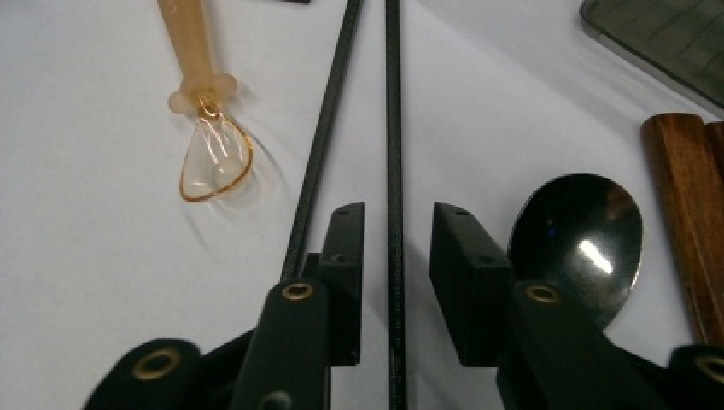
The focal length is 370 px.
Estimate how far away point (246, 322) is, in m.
0.114
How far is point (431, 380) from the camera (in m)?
0.104
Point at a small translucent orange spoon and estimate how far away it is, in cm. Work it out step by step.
Pixel: (217, 164)
Endpoints: (169, 101), (233, 94)
Size in the image = √((233 - 169)² + (101 - 94)²) = 64 px
Actual size ≈ 2.4 cm
Depth = focal length · actual size / size in the image = 370 · 2.4 / 64 = 13.9 cm
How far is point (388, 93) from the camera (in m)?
0.142
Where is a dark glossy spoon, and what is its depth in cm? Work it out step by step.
Pixel: (574, 248)
Endpoints: (526, 207), (637, 271)
Size in the image = √((637 - 526)² + (271 - 207)²) = 128 px
Actual size ≈ 3.3 cm
Depth = focal length · actual size / size in the image = 370 · 3.3 / 128 = 9.5 cm
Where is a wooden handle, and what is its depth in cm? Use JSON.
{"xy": [677, 144], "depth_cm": 11.7}
